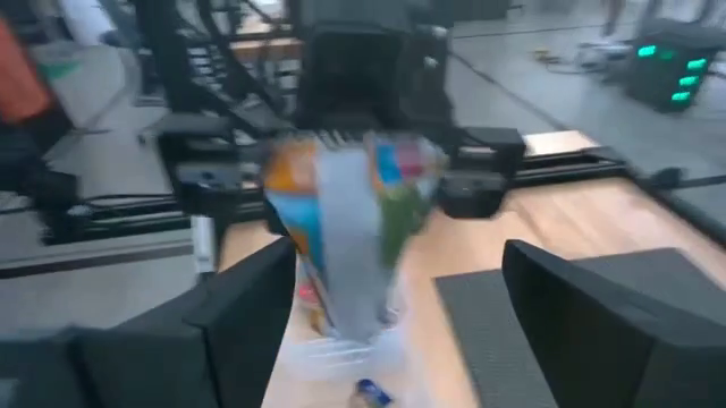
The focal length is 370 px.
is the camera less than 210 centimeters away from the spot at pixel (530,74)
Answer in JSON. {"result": false}
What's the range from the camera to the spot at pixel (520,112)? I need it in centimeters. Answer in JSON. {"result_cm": 300.3}
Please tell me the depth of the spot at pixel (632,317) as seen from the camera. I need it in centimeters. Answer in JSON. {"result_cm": 6.6}
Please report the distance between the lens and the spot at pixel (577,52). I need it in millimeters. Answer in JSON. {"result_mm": 4079}
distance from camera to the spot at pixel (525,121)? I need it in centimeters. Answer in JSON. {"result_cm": 286.4}
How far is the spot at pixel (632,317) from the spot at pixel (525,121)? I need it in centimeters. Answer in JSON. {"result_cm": 312.6}
